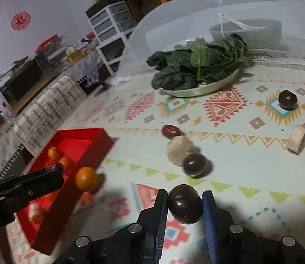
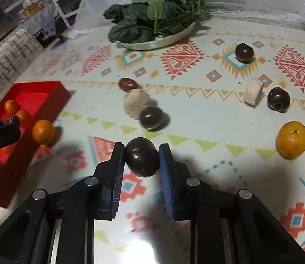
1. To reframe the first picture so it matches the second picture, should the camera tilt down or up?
Down.
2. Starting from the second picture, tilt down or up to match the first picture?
Up.
